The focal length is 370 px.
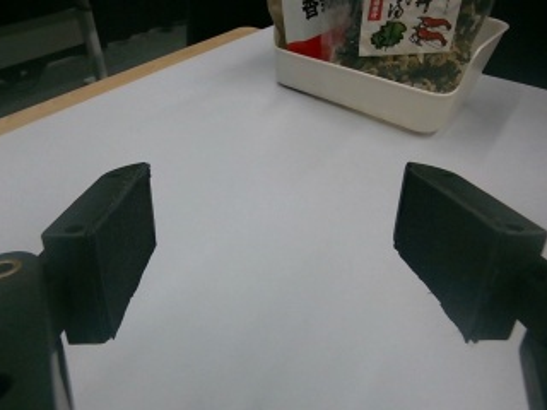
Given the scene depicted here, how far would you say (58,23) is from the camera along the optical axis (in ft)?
5.075

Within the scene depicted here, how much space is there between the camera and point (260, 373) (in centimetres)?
20.8

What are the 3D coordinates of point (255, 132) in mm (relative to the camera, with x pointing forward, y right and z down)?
(400, -20, -78)

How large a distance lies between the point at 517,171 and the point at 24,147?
0.486 meters

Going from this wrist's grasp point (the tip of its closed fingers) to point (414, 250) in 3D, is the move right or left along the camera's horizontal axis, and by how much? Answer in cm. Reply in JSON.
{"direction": "right", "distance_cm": 3.9}

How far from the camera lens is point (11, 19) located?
5.479ft

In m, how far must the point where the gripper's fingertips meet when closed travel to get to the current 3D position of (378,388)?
0.158

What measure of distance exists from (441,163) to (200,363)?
0.975 ft

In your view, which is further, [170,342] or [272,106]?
[272,106]

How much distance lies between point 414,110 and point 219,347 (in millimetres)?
309

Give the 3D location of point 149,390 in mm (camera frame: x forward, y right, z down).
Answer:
(196, -67, 100)

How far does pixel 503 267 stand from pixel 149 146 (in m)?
0.345

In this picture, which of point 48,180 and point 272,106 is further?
point 272,106

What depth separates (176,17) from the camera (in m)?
2.589

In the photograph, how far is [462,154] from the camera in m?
0.391

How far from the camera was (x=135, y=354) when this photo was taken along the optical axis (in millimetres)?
210

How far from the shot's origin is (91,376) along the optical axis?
0.652 feet

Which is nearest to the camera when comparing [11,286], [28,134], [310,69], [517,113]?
[11,286]

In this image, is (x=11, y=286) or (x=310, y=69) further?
(x=310, y=69)

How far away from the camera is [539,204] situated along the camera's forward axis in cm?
34.0

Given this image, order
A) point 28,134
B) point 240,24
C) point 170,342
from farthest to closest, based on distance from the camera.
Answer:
1. point 240,24
2. point 28,134
3. point 170,342

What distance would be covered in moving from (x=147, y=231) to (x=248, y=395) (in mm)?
139

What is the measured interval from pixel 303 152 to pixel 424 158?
122mm

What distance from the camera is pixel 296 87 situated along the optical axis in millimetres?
467

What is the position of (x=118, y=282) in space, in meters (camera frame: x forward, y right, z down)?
(0.080, -0.034, 0.017)

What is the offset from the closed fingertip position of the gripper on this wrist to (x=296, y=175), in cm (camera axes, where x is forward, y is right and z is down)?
(24.0, 2.2, -2.3)

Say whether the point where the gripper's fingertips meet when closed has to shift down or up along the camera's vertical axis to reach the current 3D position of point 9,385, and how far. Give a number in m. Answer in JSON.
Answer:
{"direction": "down", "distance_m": 0.029}
